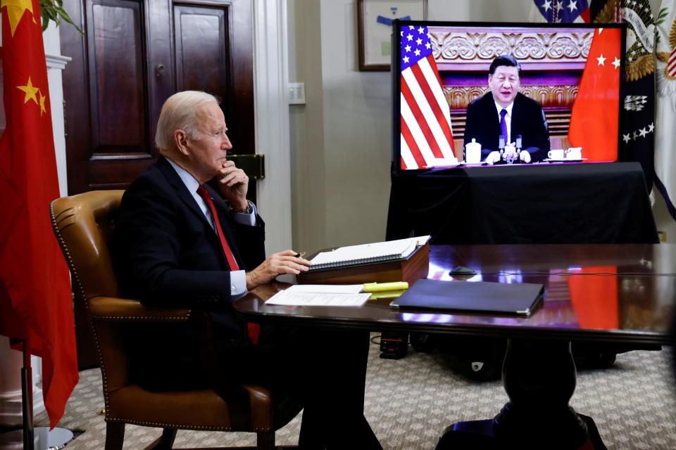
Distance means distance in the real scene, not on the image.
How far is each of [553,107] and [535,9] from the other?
2.20ft

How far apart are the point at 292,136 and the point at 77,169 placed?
1246 mm

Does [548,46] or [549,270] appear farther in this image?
[548,46]

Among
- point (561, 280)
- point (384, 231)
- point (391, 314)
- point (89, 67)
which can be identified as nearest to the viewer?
point (391, 314)

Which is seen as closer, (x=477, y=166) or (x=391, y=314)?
(x=391, y=314)

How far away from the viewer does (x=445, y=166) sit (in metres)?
3.41

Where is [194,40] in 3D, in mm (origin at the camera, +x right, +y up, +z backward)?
(-756, 976, -3635)

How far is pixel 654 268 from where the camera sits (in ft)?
5.52

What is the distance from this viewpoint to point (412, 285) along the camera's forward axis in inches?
59.4

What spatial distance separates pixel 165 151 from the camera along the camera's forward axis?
76.2 inches

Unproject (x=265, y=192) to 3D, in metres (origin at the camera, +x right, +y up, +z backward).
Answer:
(-0.42, 0.19, -3.94)

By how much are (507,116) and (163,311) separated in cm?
241

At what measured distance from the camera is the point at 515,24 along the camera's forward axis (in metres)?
3.45

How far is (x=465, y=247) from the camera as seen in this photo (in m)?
2.16

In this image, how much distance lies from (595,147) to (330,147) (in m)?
1.43

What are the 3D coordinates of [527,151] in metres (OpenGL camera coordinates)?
(0.96, 0.37, -3.50)

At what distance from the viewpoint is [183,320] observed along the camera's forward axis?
155cm

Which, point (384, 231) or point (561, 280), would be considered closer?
point (561, 280)

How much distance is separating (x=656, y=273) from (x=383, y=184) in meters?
2.50

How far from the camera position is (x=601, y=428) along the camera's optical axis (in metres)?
2.46

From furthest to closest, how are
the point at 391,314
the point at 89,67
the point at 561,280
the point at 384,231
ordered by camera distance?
the point at 384,231
the point at 89,67
the point at 561,280
the point at 391,314

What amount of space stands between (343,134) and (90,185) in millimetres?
1407

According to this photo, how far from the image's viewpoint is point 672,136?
3703mm
